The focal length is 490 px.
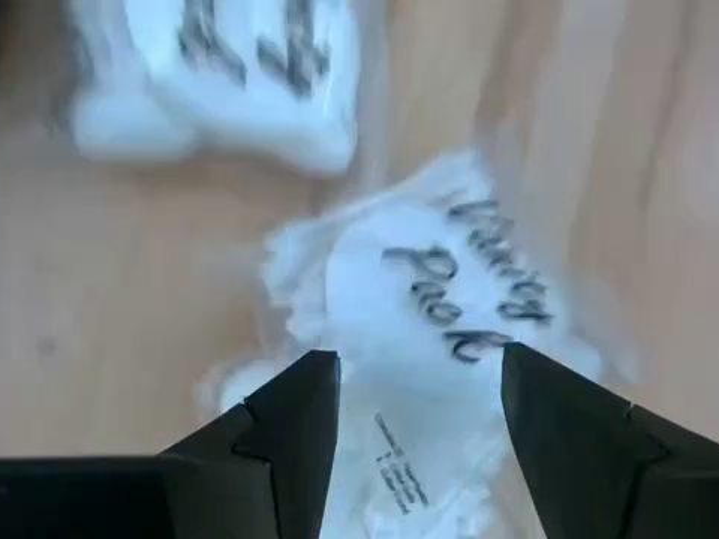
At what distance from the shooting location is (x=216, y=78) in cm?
12.6

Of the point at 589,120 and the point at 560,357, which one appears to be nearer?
the point at 560,357

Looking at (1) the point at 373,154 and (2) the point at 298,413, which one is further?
(1) the point at 373,154

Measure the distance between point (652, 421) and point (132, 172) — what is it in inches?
6.12

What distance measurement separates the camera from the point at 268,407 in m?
0.07

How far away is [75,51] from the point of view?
156mm

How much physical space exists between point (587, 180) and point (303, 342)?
12.9 cm

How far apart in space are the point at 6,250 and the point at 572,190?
0.639 feet

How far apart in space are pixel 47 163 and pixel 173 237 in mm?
44

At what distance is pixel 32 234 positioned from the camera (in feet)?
0.50

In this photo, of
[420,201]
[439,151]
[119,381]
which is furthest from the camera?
[439,151]

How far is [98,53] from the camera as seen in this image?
12.8 centimetres

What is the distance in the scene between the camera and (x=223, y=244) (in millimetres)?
162

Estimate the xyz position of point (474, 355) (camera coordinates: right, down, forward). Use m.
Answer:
(0.032, 0.024, 0.135)

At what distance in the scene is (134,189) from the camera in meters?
0.16

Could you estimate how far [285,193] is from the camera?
0.543 ft

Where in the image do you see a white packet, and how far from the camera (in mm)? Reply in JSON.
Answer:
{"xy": [445, 324], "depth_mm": 133}

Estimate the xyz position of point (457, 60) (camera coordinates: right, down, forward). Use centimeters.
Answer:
(3.6, -7.7, 17.7)
